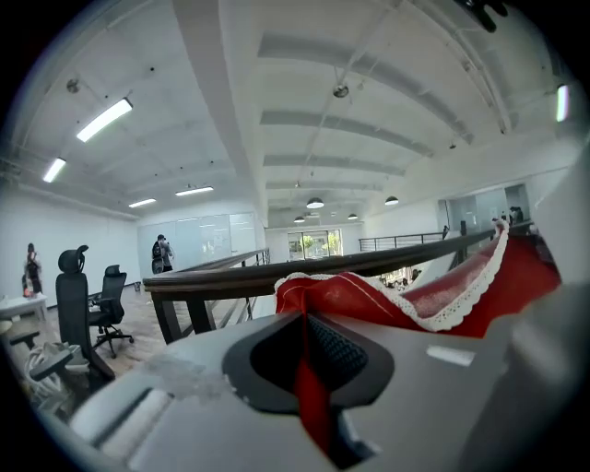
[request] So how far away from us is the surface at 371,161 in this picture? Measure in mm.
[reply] The camera is 4225 mm from the surface at 371,161.
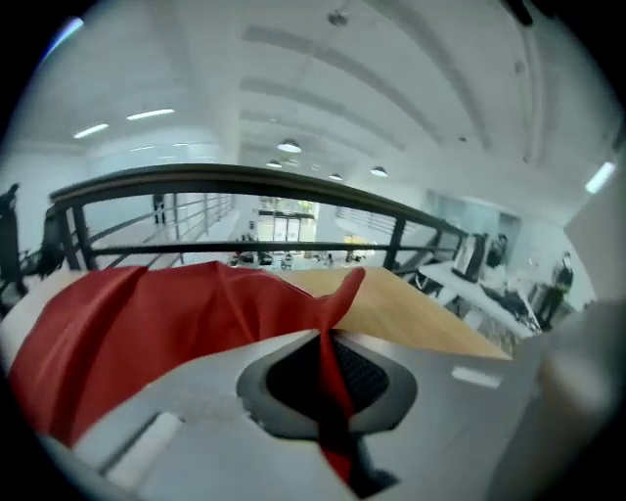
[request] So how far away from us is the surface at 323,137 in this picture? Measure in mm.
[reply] The camera is 4470 mm from the surface at 323,137.
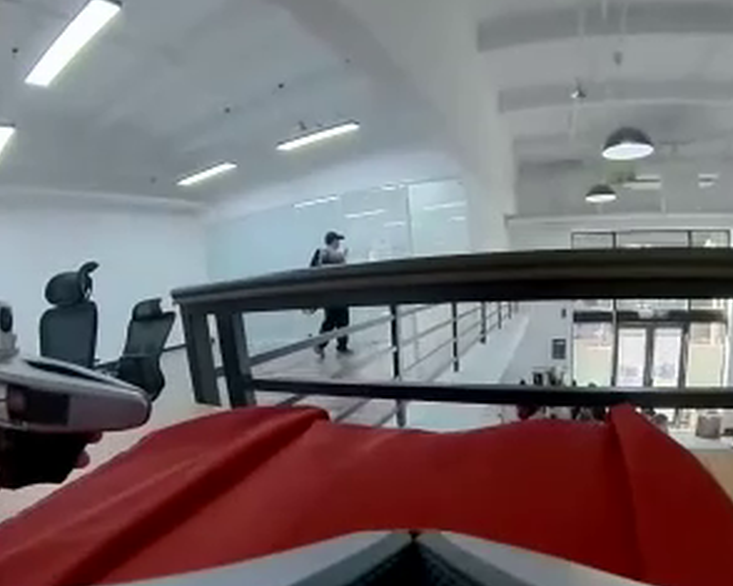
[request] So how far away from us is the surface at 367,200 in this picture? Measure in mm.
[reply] The camera is 5957 mm from the surface at 367,200.
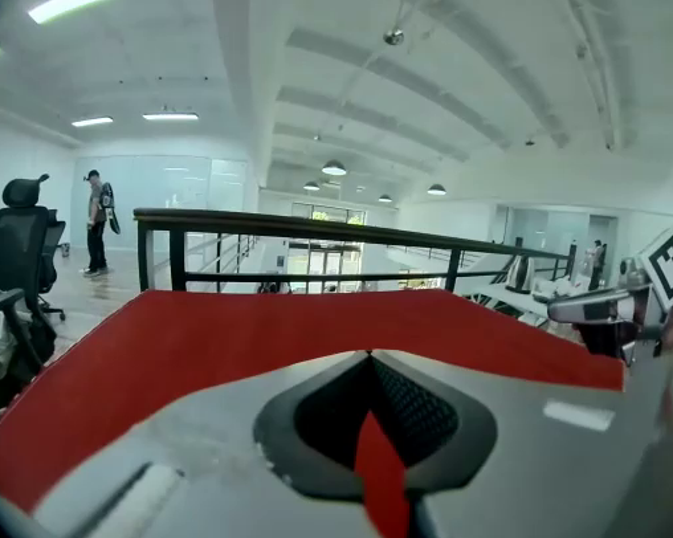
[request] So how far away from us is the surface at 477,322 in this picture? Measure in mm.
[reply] The camera is 569 mm from the surface at 477,322.
